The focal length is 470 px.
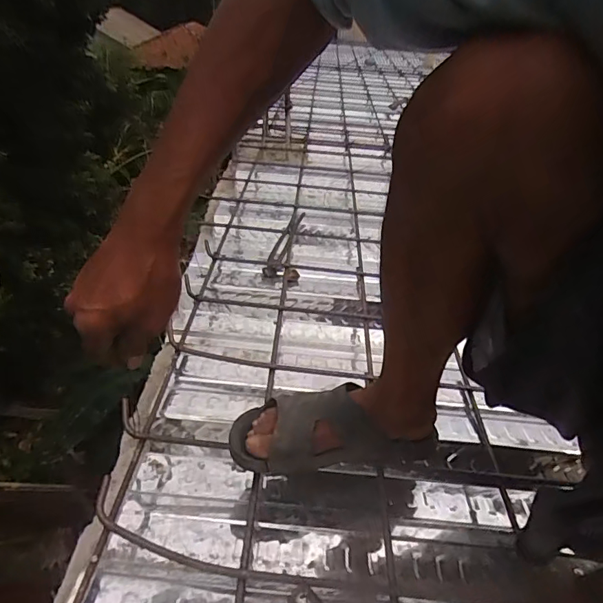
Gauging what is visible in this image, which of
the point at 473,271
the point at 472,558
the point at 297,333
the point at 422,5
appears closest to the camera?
the point at 422,5

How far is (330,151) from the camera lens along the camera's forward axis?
1.74 metres

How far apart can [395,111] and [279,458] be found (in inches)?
86.00

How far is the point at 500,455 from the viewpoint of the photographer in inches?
25.71

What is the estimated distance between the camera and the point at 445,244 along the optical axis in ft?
1.12

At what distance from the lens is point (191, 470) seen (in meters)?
0.63

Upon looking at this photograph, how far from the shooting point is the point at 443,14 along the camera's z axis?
0.929ft

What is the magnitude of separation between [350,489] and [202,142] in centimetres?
48.6

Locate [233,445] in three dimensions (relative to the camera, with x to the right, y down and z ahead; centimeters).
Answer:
(-8.2, 17.2, 56.3)

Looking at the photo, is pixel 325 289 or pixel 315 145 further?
pixel 315 145

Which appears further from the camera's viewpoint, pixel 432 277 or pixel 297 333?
pixel 297 333

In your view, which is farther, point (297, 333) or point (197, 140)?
point (297, 333)

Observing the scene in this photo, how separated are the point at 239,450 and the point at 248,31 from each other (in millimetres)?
434

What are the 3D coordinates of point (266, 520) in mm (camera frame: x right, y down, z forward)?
(-43, 267, 578)

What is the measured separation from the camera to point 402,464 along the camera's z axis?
0.59m

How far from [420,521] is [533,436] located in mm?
204

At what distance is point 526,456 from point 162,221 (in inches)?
23.02

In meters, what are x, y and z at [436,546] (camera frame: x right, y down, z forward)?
(0.161, 0.294, 0.571)

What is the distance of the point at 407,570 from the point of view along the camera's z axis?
1.801ft

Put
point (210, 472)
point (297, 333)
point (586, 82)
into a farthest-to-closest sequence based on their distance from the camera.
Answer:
point (297, 333), point (210, 472), point (586, 82)

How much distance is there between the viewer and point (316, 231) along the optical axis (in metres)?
1.20

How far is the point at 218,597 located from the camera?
1.529 ft

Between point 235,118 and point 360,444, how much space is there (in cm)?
40.4
